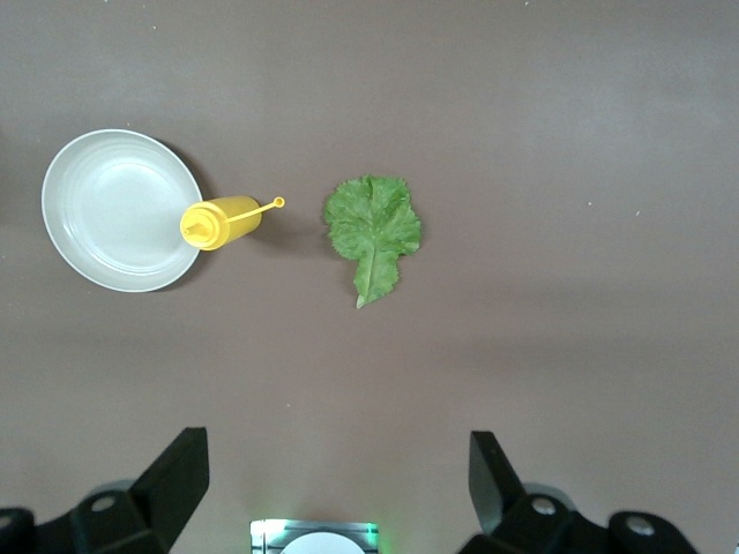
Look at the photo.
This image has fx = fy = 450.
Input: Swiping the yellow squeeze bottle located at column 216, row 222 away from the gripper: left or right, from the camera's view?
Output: Left.
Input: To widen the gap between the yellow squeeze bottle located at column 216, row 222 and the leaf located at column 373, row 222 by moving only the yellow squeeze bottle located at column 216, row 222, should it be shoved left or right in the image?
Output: Left.
